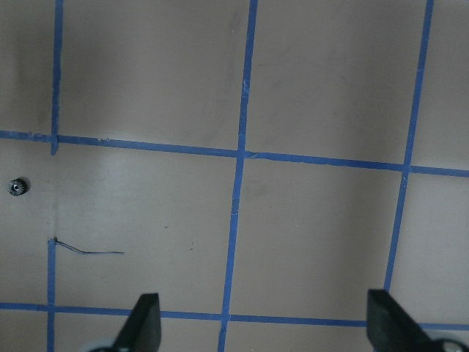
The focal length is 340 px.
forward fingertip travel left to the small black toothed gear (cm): 29.0
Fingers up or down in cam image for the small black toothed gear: up
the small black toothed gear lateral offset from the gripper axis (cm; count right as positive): -29.9
